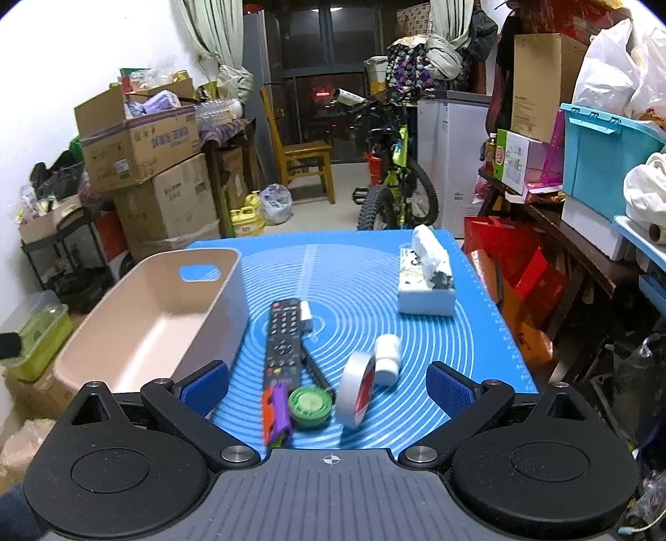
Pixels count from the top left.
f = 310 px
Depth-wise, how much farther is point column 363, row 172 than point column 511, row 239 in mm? 1870
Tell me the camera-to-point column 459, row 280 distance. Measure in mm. 559
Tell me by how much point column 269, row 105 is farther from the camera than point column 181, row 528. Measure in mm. 1840
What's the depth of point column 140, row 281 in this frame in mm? 473
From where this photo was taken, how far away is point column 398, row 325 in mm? 476
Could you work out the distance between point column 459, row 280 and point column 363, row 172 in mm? 2647
